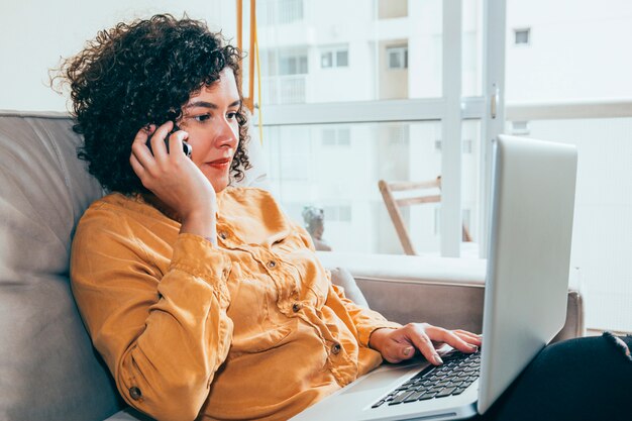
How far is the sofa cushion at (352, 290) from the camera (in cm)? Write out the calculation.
Edges: (332, 269), (369, 308)
Real span ≈ 12.6 cm
Span in pixels = √((369 − 332)² + (308 − 269)²) = 54 px
Focal length ≈ 620 px
Depth = focal length × real span / span in pixels = 620 × 12.6 / 54 = 144.7 cm
